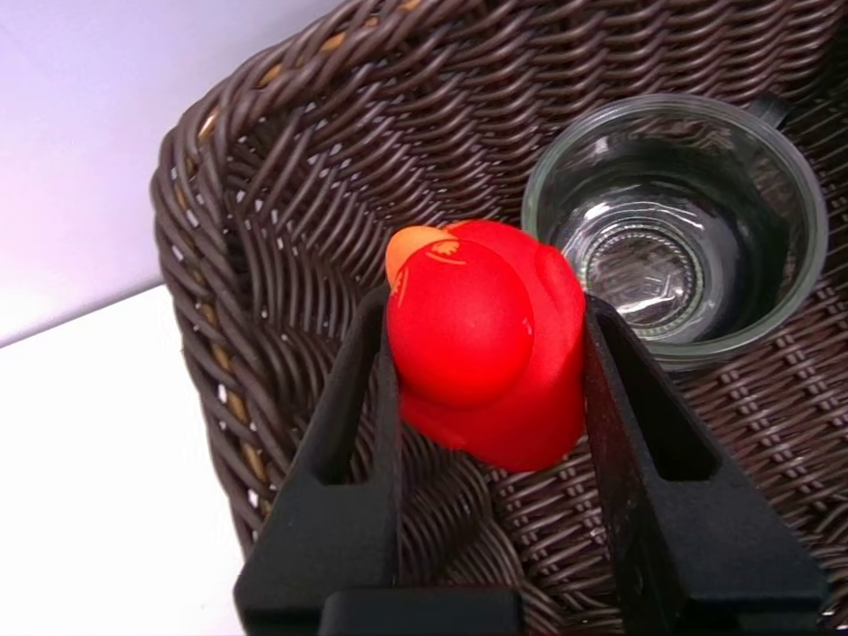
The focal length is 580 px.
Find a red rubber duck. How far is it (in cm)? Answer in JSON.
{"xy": [484, 308], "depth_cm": 9.7}
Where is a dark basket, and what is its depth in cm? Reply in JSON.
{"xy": [373, 131], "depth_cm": 16.0}
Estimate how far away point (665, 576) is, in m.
0.066
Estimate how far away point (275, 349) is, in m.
0.127
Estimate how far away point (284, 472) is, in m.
0.115
